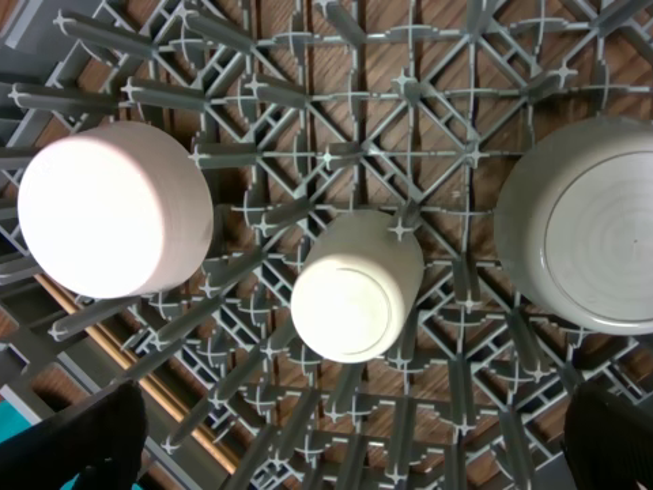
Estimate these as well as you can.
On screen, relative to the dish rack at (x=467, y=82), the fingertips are lower.
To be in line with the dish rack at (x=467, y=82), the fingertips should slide 71 mm to the right.
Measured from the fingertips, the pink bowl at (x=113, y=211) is 219 mm away.
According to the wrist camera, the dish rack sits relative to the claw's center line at 48 mm up.
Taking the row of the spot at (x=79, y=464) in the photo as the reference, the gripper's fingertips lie above it.
